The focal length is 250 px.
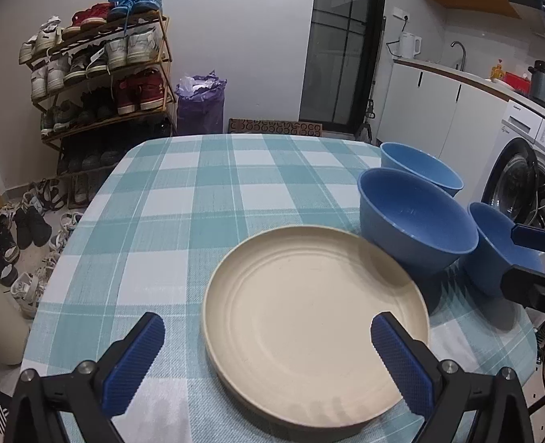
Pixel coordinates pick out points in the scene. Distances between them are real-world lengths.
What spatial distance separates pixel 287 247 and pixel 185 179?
9.55 inches

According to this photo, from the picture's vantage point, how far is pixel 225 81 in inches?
34.61

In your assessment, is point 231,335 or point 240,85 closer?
point 231,335

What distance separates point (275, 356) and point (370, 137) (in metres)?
2.132

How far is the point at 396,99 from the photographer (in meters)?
1.676

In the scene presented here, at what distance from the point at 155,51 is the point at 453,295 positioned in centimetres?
114.4

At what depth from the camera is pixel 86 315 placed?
0.186 m

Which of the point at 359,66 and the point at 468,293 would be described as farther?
the point at 359,66

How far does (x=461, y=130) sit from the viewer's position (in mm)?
1097

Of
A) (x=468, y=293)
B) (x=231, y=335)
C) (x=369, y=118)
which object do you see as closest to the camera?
(x=231, y=335)

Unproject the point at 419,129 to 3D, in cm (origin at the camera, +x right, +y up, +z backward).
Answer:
(105.9, 68.5, -148.2)

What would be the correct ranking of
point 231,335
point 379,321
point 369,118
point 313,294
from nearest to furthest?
1. point 379,321
2. point 231,335
3. point 313,294
4. point 369,118

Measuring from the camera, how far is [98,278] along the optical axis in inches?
8.88

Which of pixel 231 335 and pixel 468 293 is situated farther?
pixel 468 293

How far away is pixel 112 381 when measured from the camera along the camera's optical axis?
54 mm

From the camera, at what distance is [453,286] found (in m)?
0.266

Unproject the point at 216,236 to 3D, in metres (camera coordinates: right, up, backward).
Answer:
(-0.069, -0.018, -0.301)

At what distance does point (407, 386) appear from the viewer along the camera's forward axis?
65 millimetres

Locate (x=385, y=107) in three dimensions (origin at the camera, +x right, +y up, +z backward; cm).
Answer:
(98.1, 101.1, -184.2)

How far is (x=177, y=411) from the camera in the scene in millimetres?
138

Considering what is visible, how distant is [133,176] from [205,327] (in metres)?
0.362

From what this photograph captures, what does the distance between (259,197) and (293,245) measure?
13.7cm

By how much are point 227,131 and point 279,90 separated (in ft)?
1.119
